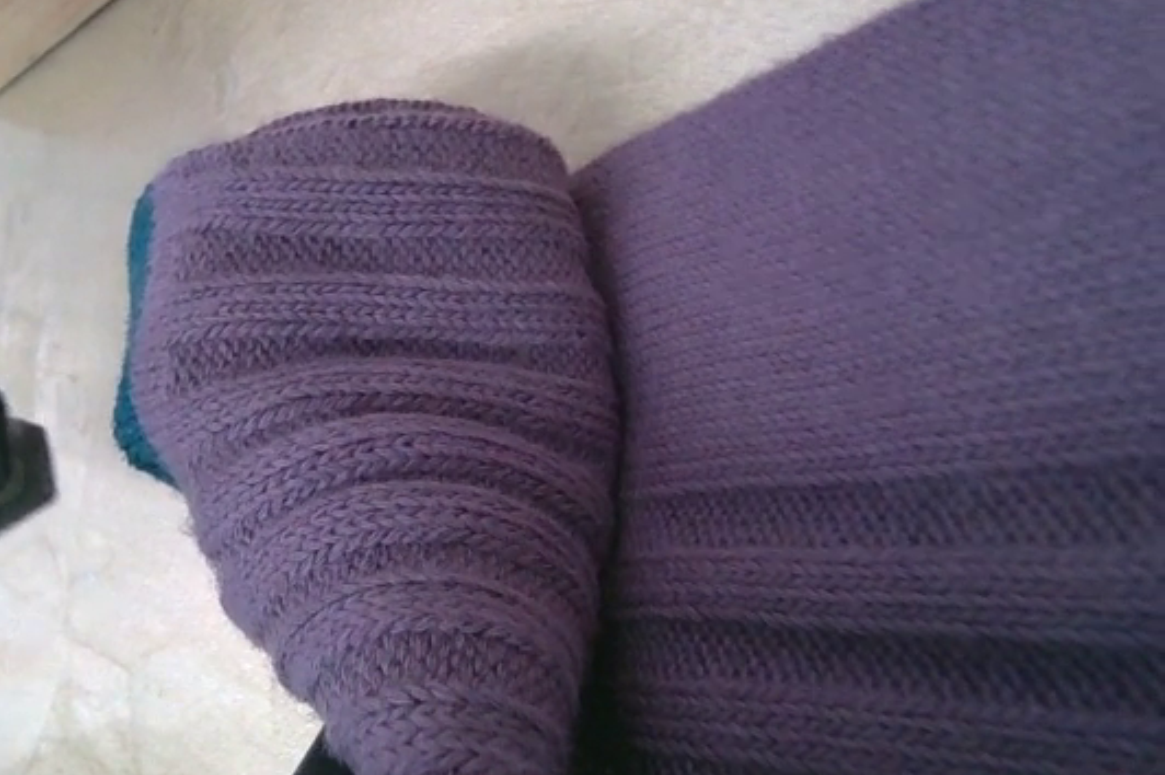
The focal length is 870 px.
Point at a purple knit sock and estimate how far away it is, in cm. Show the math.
Pixel: (373, 392)
Endpoints: (348, 762), (397, 103)
Span in the image = sqrt((397 - 348)^2 + (762 - 103)^2) = 661 px
Actual span ≈ 6.0 cm
Distance from the camera = focal length * actual span / span in the image = 870 * 6.0 / 661 = 7.9 cm
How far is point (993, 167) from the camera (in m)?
0.07
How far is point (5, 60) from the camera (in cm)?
28.9
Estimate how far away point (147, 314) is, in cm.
8.5
